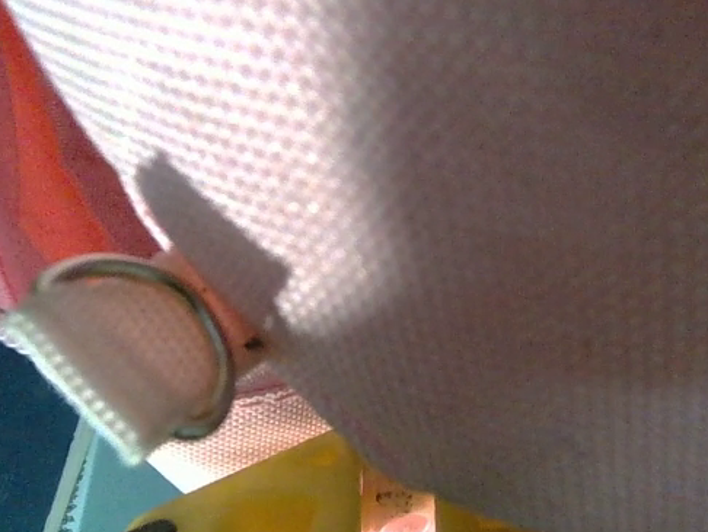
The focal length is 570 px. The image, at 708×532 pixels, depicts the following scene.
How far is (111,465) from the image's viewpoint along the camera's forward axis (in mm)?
189

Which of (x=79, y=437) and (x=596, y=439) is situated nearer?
(x=596, y=439)

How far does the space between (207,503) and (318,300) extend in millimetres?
31

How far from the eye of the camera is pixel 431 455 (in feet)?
0.210

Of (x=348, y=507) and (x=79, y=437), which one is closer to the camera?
(x=348, y=507)

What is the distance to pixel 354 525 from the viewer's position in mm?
65

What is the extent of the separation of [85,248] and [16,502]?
12.7cm

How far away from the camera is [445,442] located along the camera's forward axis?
0.204ft

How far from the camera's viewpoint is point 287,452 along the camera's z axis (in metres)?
0.082

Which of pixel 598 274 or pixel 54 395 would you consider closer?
pixel 598 274

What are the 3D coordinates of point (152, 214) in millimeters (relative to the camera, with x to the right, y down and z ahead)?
(-22, -6, 63)

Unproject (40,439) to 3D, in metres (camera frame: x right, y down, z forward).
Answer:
(-0.096, 0.053, 0.182)

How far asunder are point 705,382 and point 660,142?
0.021m

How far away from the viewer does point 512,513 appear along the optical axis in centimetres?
6.2

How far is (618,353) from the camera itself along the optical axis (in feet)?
0.162

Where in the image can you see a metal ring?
(216,340)

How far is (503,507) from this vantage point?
0.062 metres

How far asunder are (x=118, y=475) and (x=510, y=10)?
19.0cm
